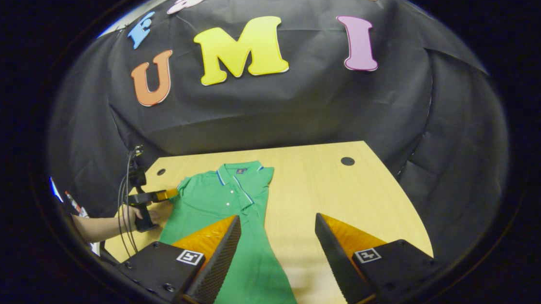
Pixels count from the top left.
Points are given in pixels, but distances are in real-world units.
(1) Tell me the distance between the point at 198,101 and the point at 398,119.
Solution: 90.8 centimeters.
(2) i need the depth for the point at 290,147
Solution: 67.4 centimeters.
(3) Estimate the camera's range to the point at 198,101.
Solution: 58.8 centimeters.
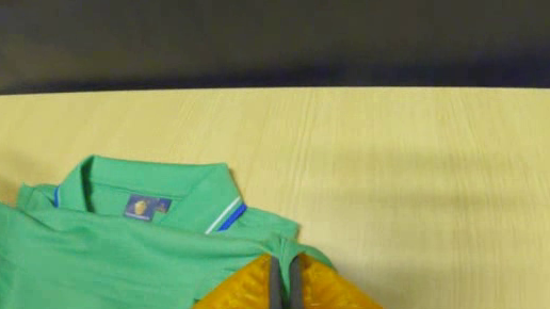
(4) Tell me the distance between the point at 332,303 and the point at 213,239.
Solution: 12.7 centimeters.
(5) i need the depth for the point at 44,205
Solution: 26.6 centimeters.
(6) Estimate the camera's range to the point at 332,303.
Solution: 10.5 centimeters.
